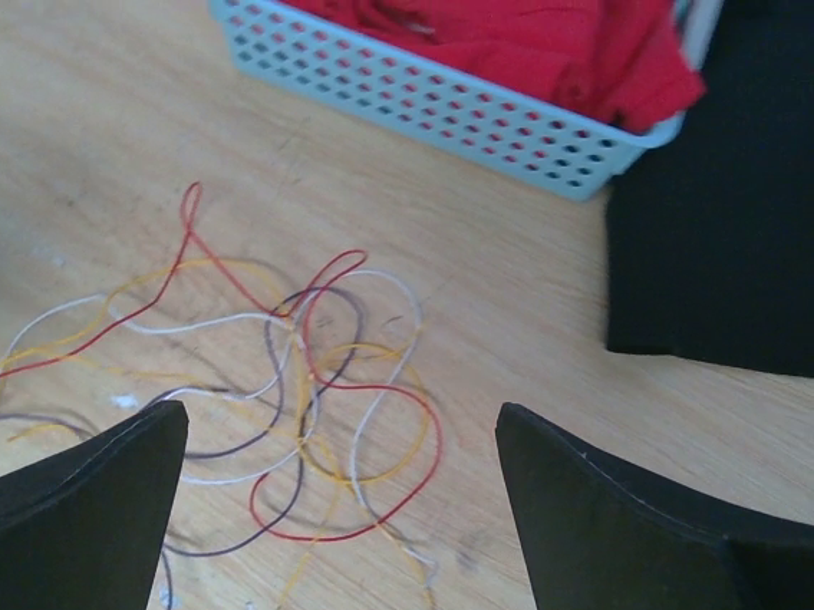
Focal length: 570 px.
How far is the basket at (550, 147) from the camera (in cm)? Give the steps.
Actual size ~ 26.8 cm
Edge pixels: (230, 46), (635, 158)
Size in the image = sqrt((635 - 230)**2 + (158 - 46)**2) = 420 px
Depth = focal length * actual size / size in the image = 570 * 26.8 / 420 = 36.4 cm
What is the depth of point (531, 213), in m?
0.38
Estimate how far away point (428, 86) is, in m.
0.33
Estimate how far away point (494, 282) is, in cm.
36.8
